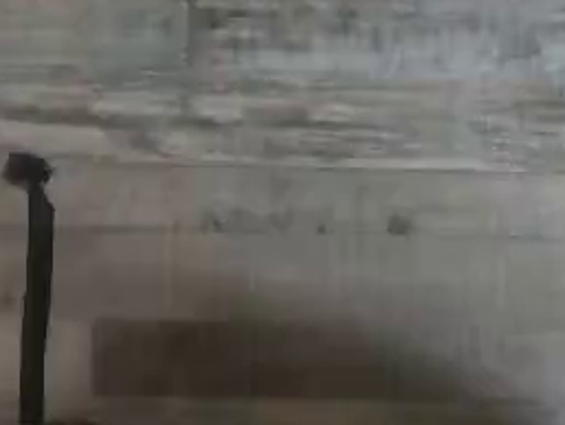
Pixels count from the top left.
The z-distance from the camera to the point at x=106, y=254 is 38.0 in.
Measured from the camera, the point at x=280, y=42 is 38.0 in away.
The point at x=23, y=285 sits 38.0 in from the camera.
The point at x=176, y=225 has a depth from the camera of 38.0 in.
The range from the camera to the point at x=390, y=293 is 37.9 in.
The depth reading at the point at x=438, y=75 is 38.0 in.
